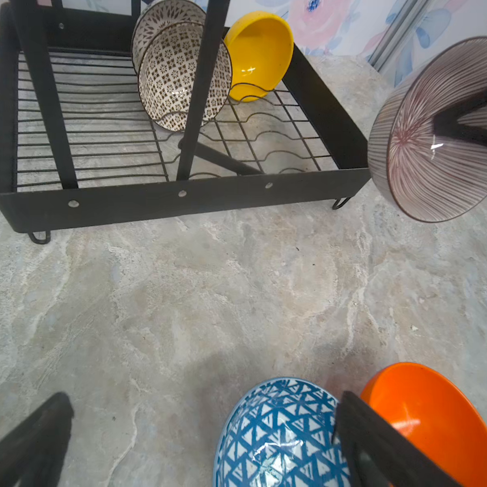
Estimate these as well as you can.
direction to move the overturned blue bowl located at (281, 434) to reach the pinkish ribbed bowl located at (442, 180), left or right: right
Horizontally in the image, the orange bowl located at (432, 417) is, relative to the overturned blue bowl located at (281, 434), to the right.
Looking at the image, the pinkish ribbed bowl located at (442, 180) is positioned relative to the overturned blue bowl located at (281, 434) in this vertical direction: up.
